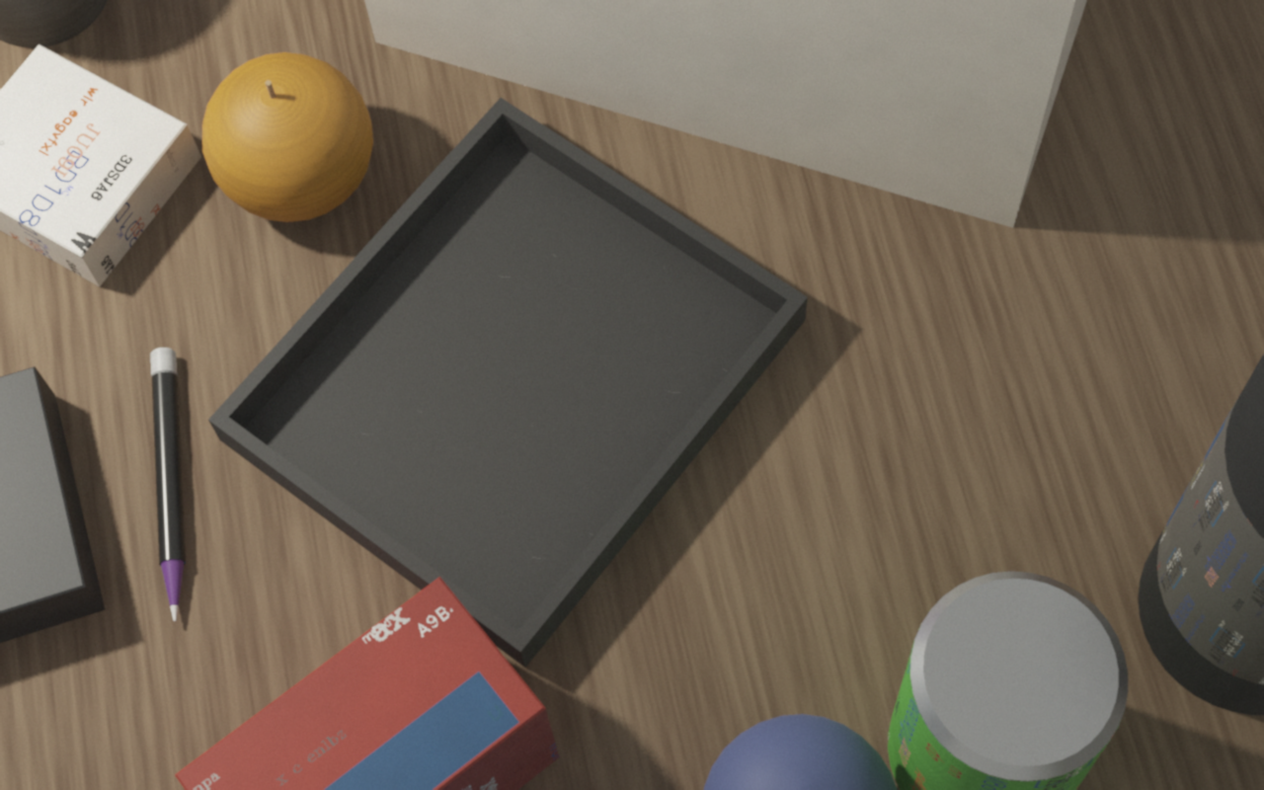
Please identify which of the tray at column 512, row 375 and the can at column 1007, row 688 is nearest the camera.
The can is closer.

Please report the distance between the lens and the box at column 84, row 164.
I'd say 89.6 cm.

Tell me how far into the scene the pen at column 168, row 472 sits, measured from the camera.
The camera is 85.7 cm from the pen at column 168, row 472.

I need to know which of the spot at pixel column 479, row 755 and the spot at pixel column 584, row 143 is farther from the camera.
The spot at pixel column 584, row 143 lies farther out.

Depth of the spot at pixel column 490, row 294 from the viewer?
89.3 cm, roughly.

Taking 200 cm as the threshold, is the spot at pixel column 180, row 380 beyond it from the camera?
no

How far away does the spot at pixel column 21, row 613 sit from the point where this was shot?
Looks like 82.0 cm.

